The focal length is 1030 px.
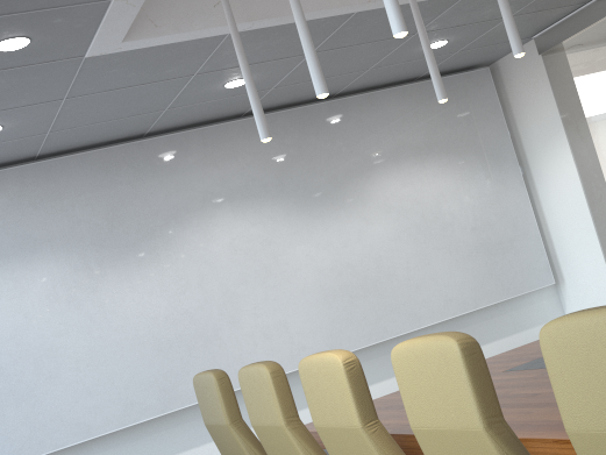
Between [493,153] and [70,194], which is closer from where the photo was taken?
[70,194]

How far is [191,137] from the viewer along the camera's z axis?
32.4ft

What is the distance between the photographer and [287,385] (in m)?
4.14

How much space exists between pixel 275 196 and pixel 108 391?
2404 millimetres

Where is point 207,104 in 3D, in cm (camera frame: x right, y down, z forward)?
(-84, -109, 926)

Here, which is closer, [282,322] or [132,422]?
[132,422]

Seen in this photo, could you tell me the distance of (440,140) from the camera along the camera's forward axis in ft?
35.4

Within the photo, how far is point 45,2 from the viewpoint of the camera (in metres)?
5.63

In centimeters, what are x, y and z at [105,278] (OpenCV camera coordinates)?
(-175, 46, 939)

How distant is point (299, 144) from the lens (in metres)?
10.2

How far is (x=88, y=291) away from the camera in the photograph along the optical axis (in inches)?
367

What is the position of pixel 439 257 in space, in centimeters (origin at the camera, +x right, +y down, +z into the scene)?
(140, 31, 1057)

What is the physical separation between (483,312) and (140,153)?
3946 millimetres

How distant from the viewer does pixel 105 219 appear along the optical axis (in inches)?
373

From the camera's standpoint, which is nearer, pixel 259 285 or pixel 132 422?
pixel 132 422

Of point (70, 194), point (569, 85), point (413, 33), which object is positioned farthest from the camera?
point (569, 85)

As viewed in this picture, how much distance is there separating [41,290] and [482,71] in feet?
16.9

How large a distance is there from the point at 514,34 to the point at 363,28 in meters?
2.18

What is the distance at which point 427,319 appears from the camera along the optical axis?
10.4 m

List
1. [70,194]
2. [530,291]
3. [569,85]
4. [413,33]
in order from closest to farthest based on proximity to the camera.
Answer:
[413,33] → [70,194] → [569,85] → [530,291]

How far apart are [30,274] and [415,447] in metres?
5.50

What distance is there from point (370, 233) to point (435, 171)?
3.37 feet

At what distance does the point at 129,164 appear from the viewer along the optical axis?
31.6 ft
